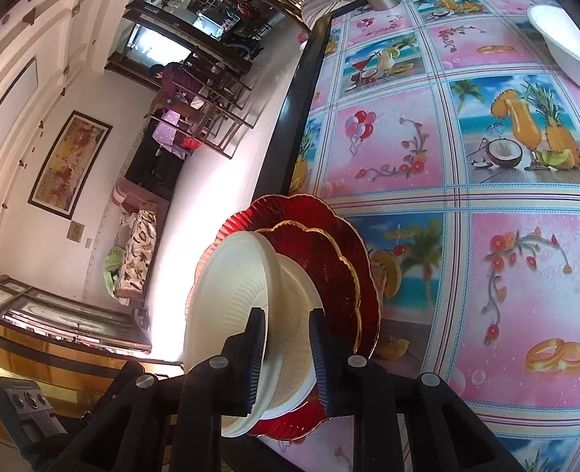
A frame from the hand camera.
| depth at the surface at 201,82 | 230.4 cm |
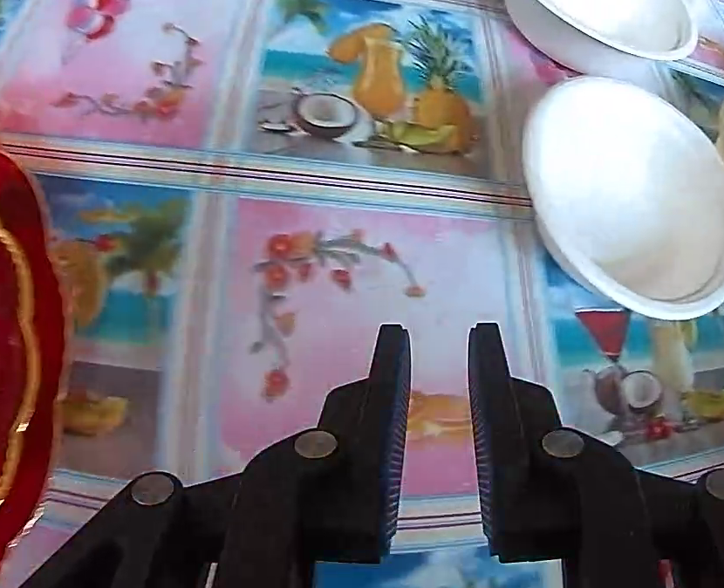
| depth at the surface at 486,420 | 8.9 cm |
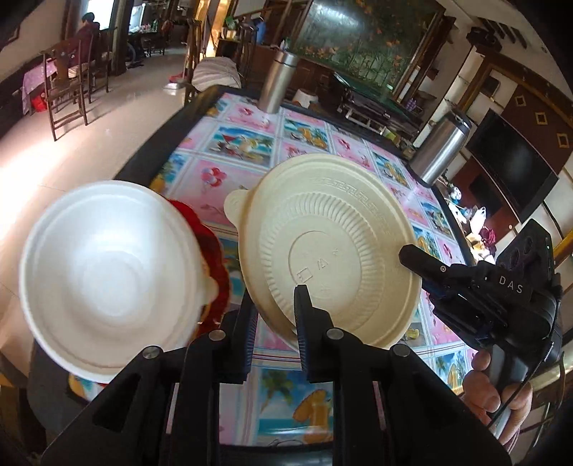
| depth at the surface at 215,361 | 6.5 cm |
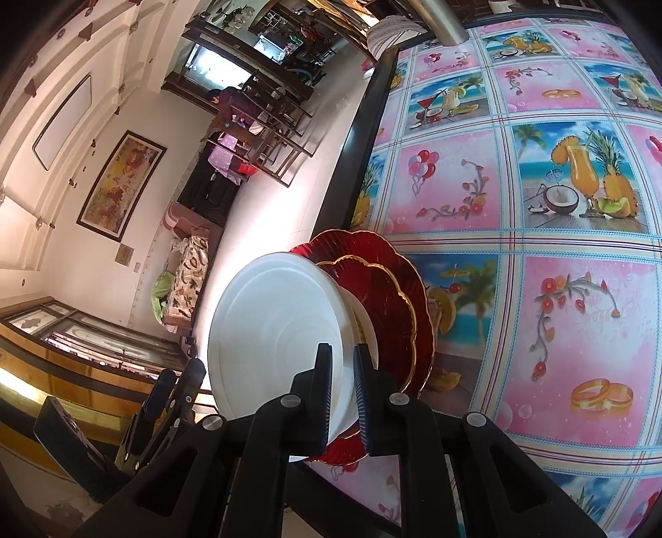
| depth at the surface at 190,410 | 14.0 cm |
